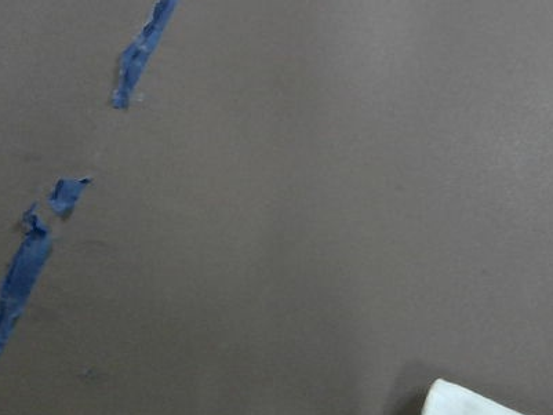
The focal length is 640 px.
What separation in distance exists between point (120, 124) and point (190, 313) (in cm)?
6.9

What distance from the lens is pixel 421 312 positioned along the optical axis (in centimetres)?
21.0

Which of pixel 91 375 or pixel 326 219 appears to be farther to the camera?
pixel 326 219

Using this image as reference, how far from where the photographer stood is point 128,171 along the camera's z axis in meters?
0.214

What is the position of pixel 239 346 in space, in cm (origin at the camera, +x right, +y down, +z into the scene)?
(-1.1, 4.2, 19.9)

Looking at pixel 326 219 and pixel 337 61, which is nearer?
pixel 326 219

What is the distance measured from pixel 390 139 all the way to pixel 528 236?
0.194 ft

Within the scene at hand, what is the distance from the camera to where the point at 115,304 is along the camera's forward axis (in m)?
0.199

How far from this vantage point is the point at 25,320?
19.4 cm

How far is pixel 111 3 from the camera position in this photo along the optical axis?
0.770ft

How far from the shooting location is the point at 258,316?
0.666 ft

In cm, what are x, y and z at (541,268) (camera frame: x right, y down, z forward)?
(9.2, 2.1, 22.1)

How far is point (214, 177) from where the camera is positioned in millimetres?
217

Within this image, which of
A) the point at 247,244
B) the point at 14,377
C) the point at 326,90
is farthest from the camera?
the point at 326,90

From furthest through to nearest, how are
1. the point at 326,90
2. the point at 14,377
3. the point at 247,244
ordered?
1. the point at 326,90
2. the point at 247,244
3. the point at 14,377

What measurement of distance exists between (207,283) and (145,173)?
1.68 inches

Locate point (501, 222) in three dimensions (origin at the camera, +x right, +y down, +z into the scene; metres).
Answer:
(0.079, 0.005, 0.225)

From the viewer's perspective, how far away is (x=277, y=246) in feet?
0.694

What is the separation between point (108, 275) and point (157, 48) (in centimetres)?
8.4

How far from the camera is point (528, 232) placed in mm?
225

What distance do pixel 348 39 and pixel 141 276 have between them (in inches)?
4.64

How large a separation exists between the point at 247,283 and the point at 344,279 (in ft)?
0.104

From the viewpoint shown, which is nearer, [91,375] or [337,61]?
[91,375]
